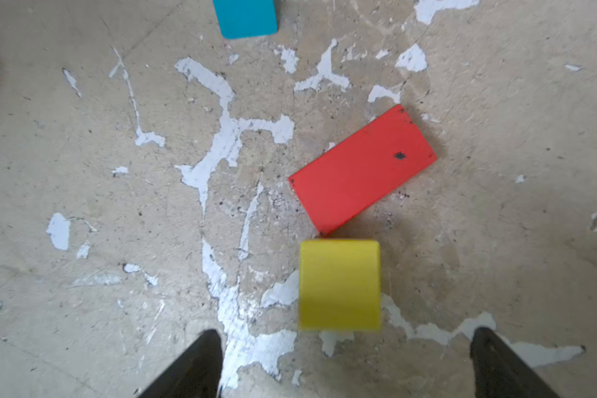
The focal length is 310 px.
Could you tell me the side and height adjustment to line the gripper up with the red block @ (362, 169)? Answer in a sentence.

Centering the claw on the red block @ (362, 169) means moving it 0.010 m to the right and 0.029 m up.

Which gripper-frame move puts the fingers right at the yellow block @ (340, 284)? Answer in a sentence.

Seen from the gripper's frame, the fingertips reach the yellow block @ (340, 284) by moving 0.000 m to the left, 0.002 m up and 0.023 m forward.

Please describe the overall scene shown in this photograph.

Several plain, brightly coloured objects, one red, one yellow and one blue, rest on a worn grey-brown surface with irregular white patches. The blue object is cut off by the top edge of the photograph. Two dark, blurred gripper fingers are visible along the bottom edge.

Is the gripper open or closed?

The gripper is open.

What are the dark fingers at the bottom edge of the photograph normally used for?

They are normally used for grasping and holding objects.

